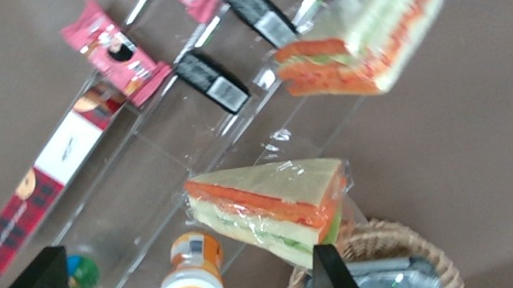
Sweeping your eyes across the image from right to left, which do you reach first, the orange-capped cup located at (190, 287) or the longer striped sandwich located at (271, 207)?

The longer striped sandwich.

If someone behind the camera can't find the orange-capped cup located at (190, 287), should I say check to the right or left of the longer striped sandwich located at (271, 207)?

Left.

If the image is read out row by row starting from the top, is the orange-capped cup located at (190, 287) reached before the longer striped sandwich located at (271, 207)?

No.

